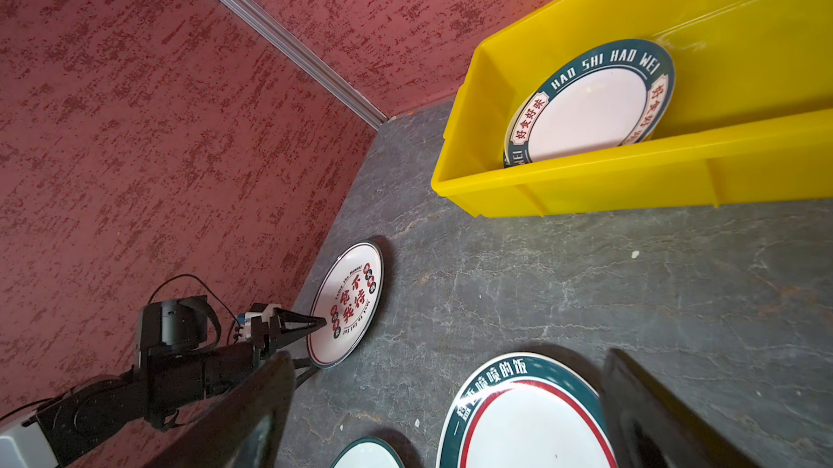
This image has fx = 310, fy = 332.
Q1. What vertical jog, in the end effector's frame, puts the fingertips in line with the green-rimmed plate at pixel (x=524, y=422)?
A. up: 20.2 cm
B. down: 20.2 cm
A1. B

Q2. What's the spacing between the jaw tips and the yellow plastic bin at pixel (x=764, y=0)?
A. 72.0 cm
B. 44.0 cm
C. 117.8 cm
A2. B

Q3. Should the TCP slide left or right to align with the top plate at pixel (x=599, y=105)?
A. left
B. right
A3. B

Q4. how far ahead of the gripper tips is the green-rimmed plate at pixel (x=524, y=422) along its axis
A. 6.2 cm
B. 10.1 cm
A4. B

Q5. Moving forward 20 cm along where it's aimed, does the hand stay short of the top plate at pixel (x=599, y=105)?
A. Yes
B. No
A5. A

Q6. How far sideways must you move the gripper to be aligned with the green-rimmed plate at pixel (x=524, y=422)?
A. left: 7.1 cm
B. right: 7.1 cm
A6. B

